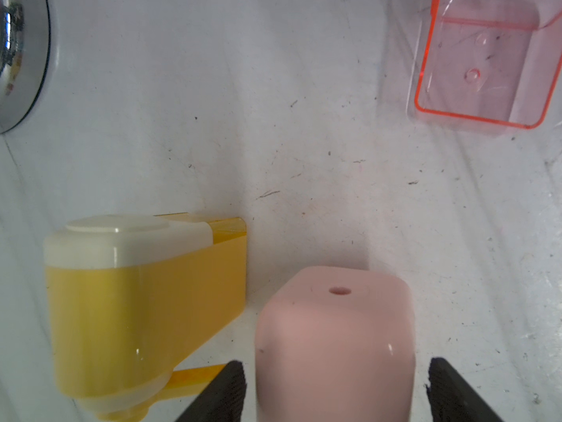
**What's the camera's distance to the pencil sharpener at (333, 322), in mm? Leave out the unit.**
75

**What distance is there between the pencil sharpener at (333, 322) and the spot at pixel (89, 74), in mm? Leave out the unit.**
219

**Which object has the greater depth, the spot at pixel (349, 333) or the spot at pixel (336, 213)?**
spot at pixel (336, 213)

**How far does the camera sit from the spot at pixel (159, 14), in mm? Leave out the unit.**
176

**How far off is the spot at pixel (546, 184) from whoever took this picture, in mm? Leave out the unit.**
108

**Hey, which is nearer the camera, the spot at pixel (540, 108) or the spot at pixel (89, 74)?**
spot at pixel (540, 108)

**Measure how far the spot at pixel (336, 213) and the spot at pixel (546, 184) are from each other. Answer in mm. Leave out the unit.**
102

